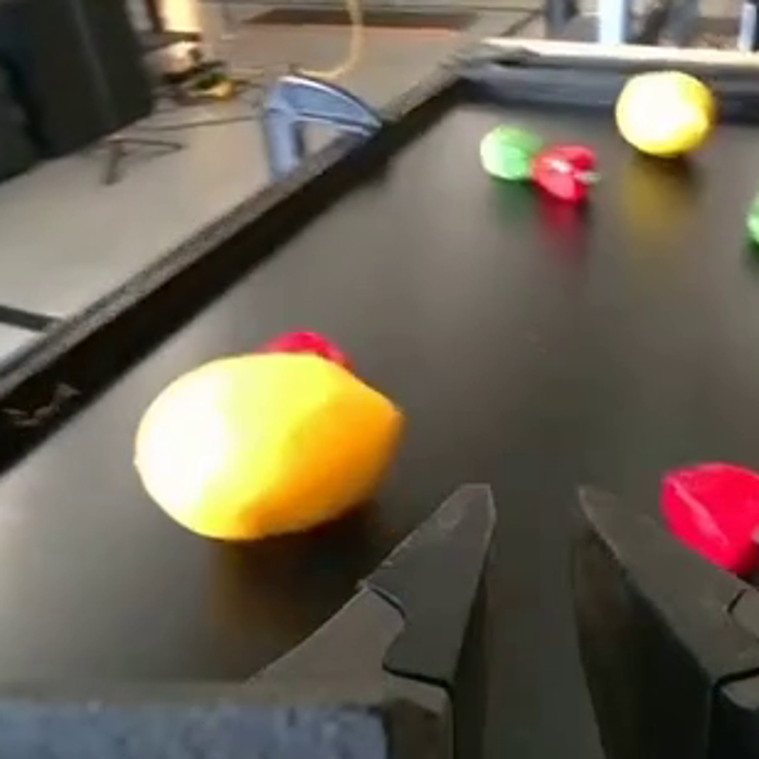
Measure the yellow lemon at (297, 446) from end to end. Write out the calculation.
Actual span: about 8.1 cm
Opposite edges: (136, 446), (395, 446)
Apparent span = 395 - 136 = 259 px
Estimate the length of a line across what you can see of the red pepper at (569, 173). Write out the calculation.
Actual span: about 3.7 cm
Opposite edges: (533, 173), (595, 173)
Apparent span = 595 - 533 = 62 px
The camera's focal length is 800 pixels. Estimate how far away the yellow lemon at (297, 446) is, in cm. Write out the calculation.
Distance from the camera = focal length * actual span / apparent span = 800 * 8.1 / 259 = 25.0 cm
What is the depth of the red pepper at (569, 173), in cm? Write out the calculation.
Distance from the camera = focal length * actual span / apparent span = 800 * 3.7 / 62 = 47.7 cm
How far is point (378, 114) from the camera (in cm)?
55.0
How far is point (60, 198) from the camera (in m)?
2.739
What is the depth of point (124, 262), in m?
2.315
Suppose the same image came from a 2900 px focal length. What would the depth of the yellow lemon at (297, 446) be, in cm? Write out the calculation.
Distance from the camera = focal length * actual span / apparent span = 2900 * 8.1 / 259 = 90.7 cm
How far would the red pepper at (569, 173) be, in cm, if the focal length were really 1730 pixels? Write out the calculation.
Distance from the camera = focal length * actual span / apparent span = 1730 * 3.7 / 62 = 103.2 cm
